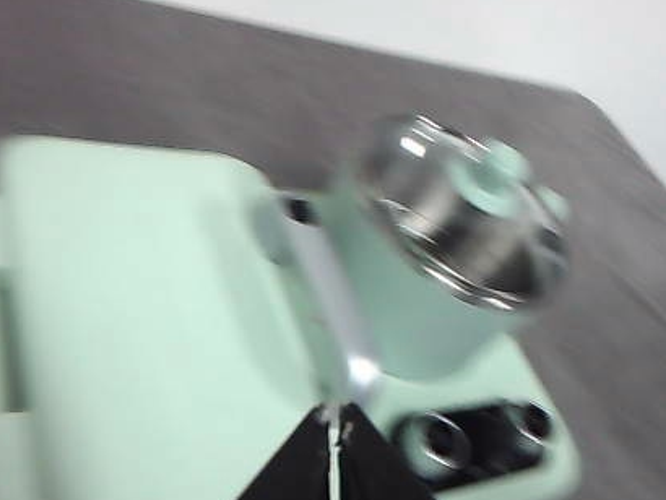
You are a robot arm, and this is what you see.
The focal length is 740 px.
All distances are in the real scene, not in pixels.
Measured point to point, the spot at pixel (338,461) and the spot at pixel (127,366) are 24.5 cm apart.
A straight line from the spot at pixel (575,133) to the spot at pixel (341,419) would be 98.4 cm long.
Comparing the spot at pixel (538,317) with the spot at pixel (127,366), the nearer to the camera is the spot at pixel (127,366).
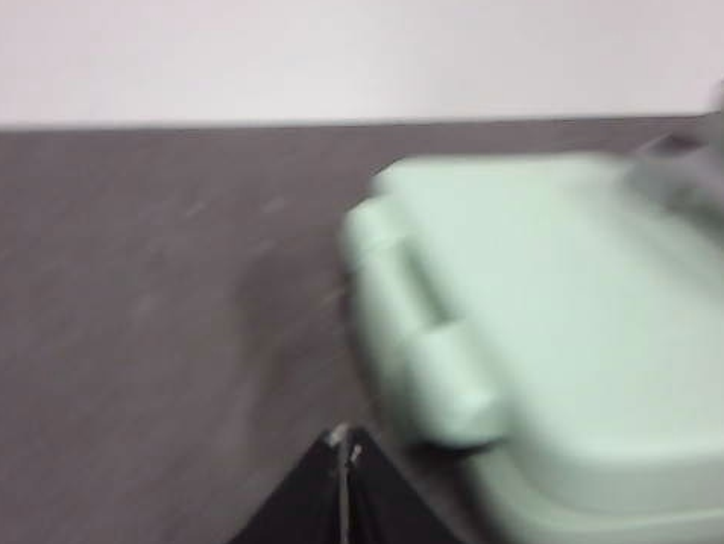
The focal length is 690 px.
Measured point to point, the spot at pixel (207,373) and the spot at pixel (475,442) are 17.5 cm apart.
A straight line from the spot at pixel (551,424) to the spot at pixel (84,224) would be 39.7 cm long.
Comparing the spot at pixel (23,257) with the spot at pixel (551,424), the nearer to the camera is the spot at pixel (551,424).
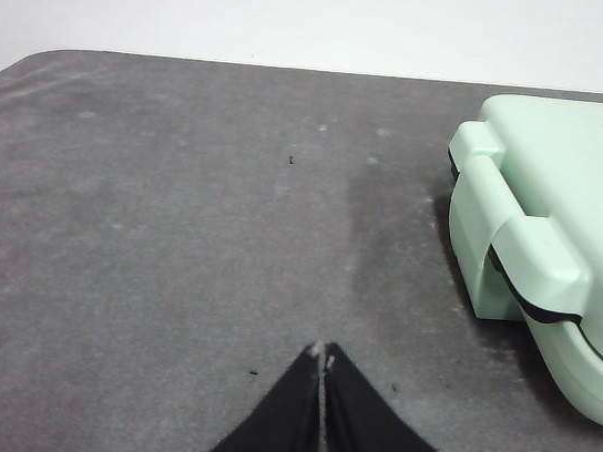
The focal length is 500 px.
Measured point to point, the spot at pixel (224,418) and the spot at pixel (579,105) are 32.4 cm apart.
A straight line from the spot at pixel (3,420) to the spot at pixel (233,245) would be 16.3 cm long.
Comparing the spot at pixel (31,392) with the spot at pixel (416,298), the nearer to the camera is the spot at pixel (31,392).
